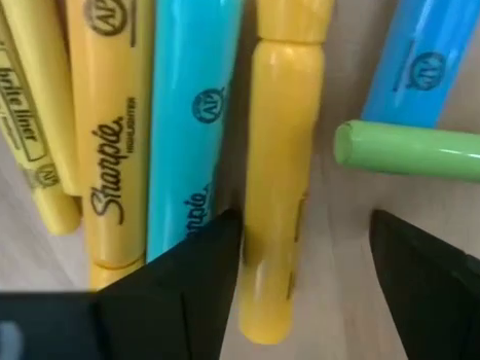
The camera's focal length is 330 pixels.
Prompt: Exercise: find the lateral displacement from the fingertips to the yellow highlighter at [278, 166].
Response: left 0.010 m

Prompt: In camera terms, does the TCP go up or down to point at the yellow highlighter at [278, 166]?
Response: up

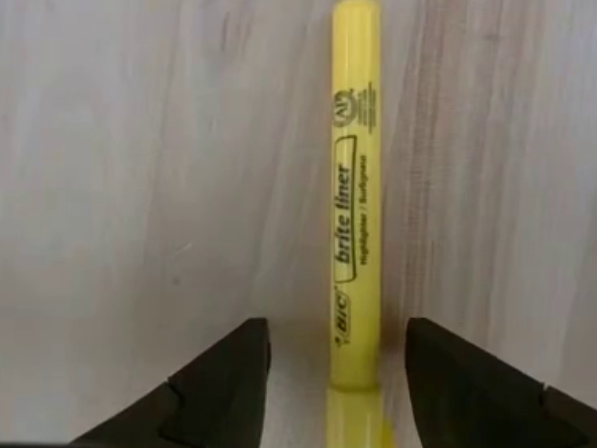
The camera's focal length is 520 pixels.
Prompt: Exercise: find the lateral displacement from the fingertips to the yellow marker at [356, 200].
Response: right 0.006 m

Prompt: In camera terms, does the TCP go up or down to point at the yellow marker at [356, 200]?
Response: up

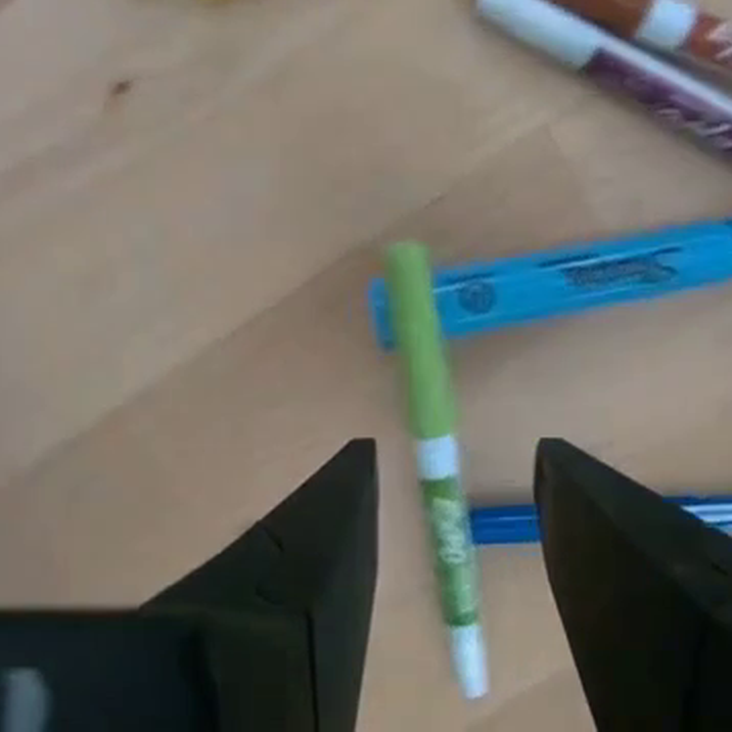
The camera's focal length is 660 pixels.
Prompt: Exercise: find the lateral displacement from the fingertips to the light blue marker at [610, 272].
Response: right 0.045 m

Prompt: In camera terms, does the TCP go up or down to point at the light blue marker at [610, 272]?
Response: up

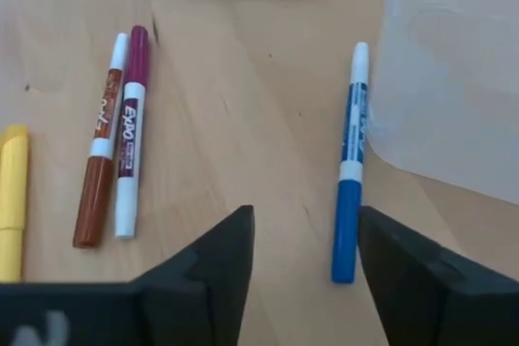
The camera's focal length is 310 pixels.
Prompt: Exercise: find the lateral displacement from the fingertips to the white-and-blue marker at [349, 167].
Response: right 0.025 m

